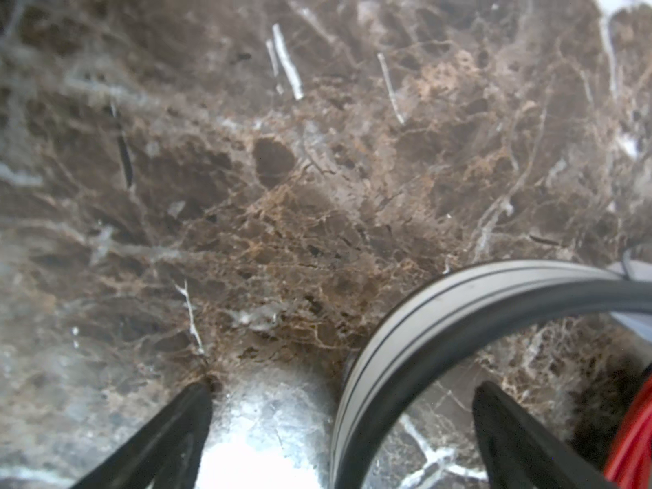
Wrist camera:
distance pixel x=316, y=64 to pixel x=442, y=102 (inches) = 2.2
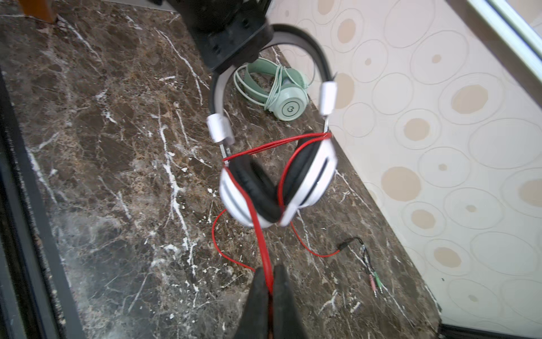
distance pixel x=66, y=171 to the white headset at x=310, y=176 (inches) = 14.4
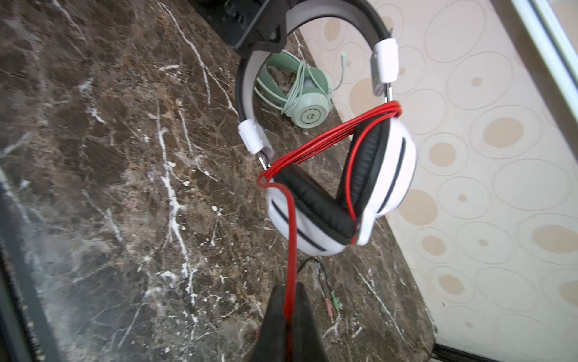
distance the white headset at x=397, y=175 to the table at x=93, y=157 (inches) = 15.6
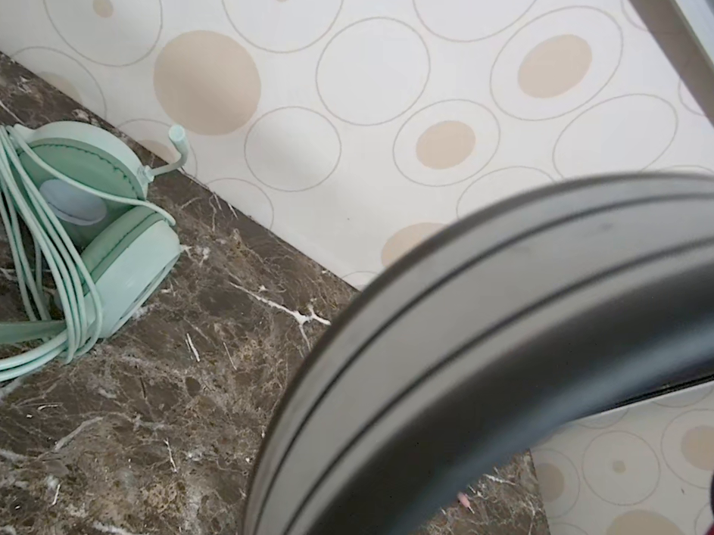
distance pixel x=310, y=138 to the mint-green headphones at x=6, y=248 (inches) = 12.2
